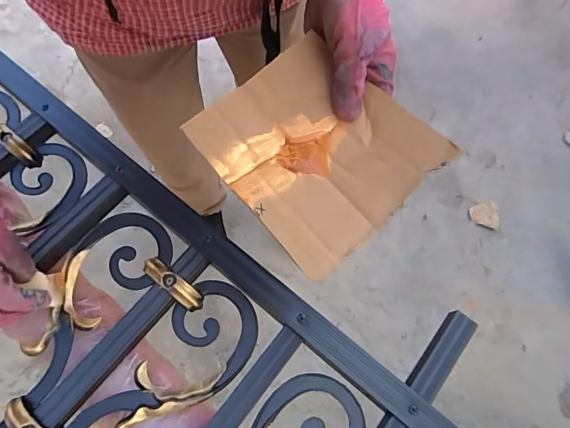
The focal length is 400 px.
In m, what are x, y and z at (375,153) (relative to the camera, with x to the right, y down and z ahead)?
(0.069, -0.046, 0.302)

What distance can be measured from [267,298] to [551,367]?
945mm

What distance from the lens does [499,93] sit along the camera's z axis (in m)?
1.274

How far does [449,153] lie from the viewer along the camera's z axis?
28.4 cm

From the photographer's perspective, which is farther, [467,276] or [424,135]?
[467,276]

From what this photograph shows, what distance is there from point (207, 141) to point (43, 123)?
1.040ft

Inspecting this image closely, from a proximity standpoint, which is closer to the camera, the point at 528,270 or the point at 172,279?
the point at 172,279

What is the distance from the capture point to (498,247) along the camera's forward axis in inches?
43.38

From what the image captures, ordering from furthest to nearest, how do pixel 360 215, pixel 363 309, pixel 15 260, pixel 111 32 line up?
pixel 363 309
pixel 111 32
pixel 15 260
pixel 360 215

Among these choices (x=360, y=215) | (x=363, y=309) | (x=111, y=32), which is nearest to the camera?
(x=360, y=215)

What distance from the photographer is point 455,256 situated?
1.092m

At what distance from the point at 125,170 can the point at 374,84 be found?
0.299 metres

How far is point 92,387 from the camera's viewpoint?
0.400 m

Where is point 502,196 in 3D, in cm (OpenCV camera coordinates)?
(63.6, -5.1, 115.7)

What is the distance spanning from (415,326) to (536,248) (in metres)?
0.411

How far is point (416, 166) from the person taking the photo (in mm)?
291

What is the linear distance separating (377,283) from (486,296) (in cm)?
29.1

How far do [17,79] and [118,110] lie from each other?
122mm

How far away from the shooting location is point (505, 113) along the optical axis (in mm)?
1248

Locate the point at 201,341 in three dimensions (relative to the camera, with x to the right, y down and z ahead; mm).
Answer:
(-87, 134, 415)

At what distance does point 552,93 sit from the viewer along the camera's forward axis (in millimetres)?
1255

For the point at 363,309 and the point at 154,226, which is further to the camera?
the point at 363,309

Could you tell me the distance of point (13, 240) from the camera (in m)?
0.375
